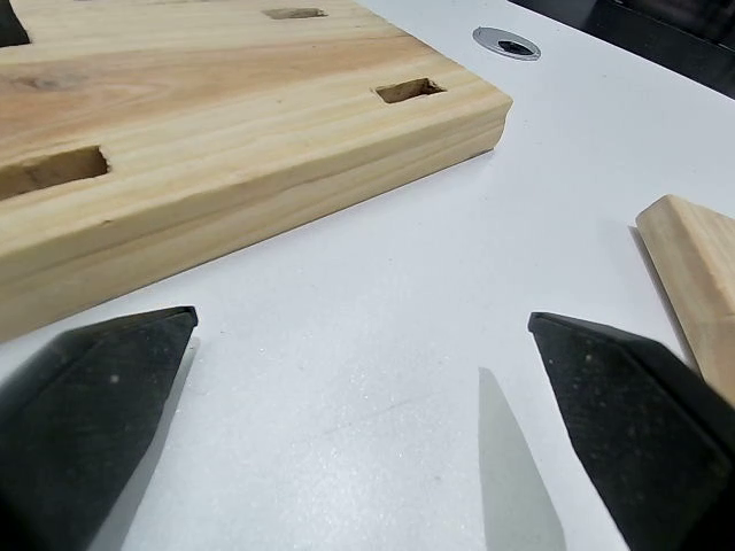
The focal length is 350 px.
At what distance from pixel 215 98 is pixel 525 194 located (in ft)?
0.471

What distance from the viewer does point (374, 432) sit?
0.317 ft

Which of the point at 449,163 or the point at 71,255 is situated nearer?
the point at 71,255

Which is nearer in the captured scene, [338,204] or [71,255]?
[71,255]

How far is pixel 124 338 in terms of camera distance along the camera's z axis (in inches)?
2.74

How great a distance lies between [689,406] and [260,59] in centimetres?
18.8

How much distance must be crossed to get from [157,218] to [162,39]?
111 millimetres

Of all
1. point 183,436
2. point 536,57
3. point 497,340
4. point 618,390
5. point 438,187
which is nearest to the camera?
point 618,390

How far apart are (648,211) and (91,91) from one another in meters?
0.232

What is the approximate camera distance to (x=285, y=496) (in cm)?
8.5

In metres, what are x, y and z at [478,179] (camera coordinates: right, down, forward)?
(0.056, -0.058, 0.174)

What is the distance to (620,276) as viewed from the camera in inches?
5.79

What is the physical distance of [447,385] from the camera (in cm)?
10.8

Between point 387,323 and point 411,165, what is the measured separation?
0.263 feet

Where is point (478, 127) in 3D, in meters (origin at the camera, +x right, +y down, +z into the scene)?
(0.055, -0.082, 0.171)

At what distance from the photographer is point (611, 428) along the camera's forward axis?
0.220 feet

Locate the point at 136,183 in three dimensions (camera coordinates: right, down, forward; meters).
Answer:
(-0.066, -0.032, 0.101)

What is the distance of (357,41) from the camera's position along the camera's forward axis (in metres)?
0.186

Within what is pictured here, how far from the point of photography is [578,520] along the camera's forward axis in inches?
3.56

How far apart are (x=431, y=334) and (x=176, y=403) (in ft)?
0.258

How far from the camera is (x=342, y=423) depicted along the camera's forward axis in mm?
96

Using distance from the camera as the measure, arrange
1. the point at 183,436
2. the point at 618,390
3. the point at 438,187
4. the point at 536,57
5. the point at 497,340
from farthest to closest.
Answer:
the point at 536,57, the point at 438,187, the point at 497,340, the point at 183,436, the point at 618,390
